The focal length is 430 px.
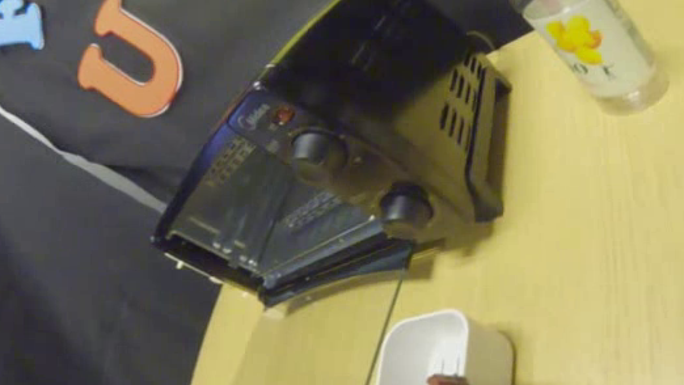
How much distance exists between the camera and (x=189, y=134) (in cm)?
92.2

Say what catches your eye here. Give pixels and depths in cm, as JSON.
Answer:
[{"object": "bottle", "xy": [578, 11], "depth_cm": 20.5}, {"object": "oven", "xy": [351, 155], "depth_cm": 25.8}]

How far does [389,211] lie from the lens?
0.924 ft

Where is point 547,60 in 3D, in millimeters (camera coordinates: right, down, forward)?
(204, -170, 392)

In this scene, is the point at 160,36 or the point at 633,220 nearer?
the point at 633,220

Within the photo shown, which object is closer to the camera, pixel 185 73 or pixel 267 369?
pixel 267 369

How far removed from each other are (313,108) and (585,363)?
22.0cm

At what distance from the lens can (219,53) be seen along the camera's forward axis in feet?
2.364

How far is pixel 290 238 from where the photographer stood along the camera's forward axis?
56.6 cm

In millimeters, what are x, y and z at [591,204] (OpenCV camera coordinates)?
(159, 4, 237)

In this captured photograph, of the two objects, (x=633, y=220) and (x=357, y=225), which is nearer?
(x=633, y=220)

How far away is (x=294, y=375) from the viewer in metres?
0.427

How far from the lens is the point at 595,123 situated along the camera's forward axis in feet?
0.910

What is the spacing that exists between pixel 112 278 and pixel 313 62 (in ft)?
4.072

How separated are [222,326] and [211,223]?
15.16 inches

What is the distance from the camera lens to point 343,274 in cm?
39.1

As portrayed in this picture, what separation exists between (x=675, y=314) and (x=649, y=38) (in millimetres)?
291

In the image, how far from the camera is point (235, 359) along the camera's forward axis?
0.640m
